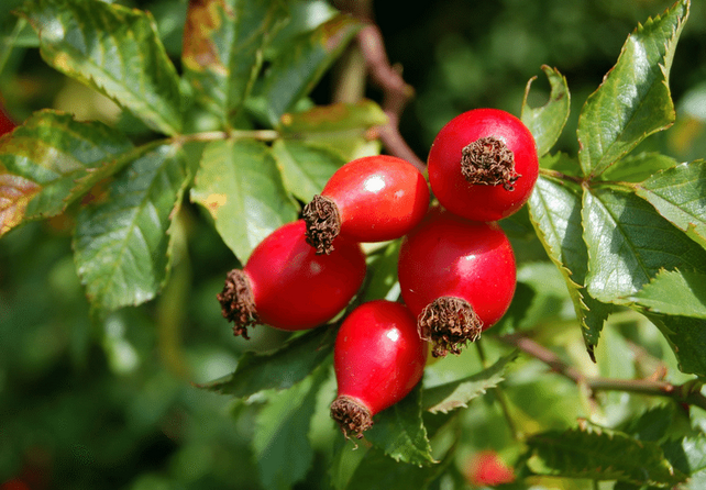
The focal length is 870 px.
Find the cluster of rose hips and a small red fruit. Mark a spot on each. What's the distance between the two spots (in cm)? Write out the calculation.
Cluster of rose hips: at (427, 263), depth ≈ 11.2 cm
Small red fruit: at (455, 278), depth ≈ 11.0 cm
Offset across the image ≈ 0.4 cm
Depth offset = 11.2 − 11.0 = 0.2 cm
Total distance = √(offset across the image² + depth offset²) = √(0.4² + 0.2²) = 0.4 cm
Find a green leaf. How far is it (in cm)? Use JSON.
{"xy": [567, 248], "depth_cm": 11.8}
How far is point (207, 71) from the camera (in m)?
0.149
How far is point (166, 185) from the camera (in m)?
0.140
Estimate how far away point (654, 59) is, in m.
0.117
